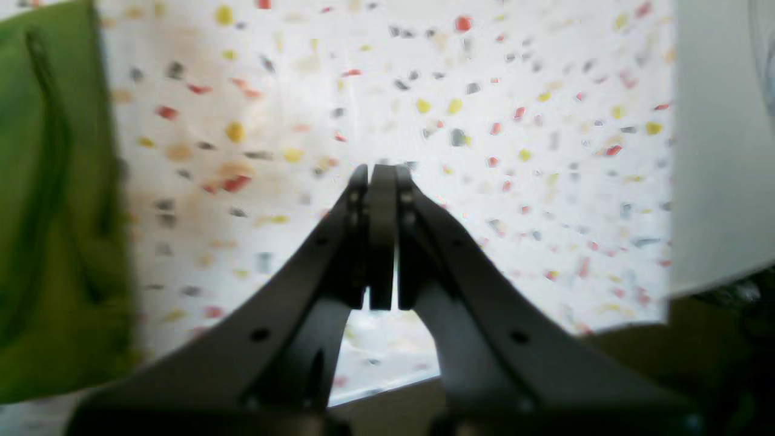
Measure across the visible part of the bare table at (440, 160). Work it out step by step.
Real size ≈ 44.1 cm
Endpoints: (125, 181), (671, 145)
Apparent size = √((671 - 125)² + (181 - 145)²) = 547 px
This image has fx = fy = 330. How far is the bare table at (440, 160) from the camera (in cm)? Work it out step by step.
Distance = focal length · real size / apparent size = 330 · 44.1 / 547 = 26.6 cm
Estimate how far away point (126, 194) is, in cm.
19.7
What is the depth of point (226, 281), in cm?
21.6
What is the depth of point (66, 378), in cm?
19.0
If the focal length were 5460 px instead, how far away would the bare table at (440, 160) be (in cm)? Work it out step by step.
Distance = focal length · real size / apparent size = 5460 · 44.1 / 547 = 440.2 cm
